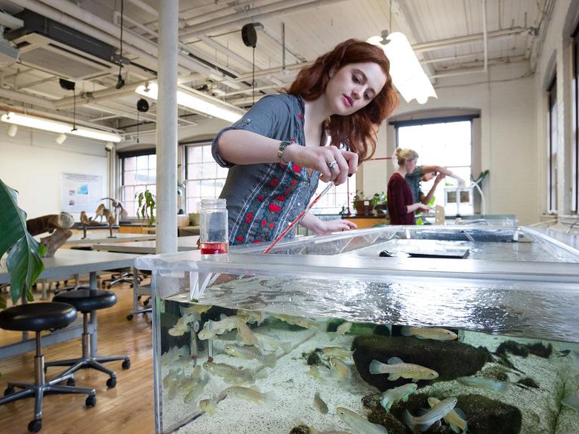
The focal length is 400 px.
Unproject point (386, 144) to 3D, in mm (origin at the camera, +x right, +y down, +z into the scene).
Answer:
(1879, -1409, 7615)

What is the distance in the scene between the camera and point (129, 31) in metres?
4.75

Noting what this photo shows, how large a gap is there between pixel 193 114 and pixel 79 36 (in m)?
5.48

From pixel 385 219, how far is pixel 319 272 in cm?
475

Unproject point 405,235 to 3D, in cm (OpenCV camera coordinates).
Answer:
(65, 11, 221)

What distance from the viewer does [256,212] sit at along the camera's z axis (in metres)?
1.23

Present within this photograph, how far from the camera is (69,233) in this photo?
2.89 meters

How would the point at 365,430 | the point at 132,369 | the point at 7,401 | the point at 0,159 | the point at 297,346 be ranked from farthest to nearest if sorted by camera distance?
the point at 0,159
the point at 132,369
the point at 7,401
the point at 297,346
the point at 365,430

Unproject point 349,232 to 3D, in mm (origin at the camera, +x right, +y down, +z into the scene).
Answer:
(265, 67, 1734)

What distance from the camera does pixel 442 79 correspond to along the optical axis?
281 inches

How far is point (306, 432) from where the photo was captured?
1.99ft

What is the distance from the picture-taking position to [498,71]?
22.1 feet

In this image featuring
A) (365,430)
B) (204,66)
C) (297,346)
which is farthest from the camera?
(204,66)

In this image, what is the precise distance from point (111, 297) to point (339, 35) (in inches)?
188

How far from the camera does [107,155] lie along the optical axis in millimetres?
11458

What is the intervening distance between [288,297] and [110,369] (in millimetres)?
2282

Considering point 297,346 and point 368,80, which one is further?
point 368,80

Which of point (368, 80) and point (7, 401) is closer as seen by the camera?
point (368, 80)

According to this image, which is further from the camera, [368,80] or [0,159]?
[0,159]

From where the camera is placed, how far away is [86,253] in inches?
125

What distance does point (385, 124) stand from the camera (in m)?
7.53

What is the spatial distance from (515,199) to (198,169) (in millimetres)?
7176

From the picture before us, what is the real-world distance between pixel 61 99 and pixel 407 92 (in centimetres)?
732
